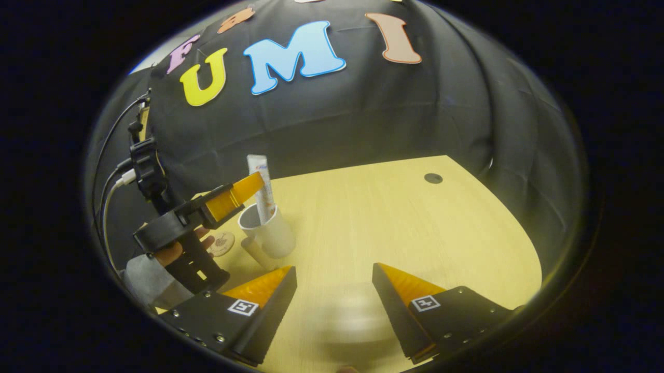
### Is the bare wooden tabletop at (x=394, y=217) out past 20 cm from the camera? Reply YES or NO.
YES

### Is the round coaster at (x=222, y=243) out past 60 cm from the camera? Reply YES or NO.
NO

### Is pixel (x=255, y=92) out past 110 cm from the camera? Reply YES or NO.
NO

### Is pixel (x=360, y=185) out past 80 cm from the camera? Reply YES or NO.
NO

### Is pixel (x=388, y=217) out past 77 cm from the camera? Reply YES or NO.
NO

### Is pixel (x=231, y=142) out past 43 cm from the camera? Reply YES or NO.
YES

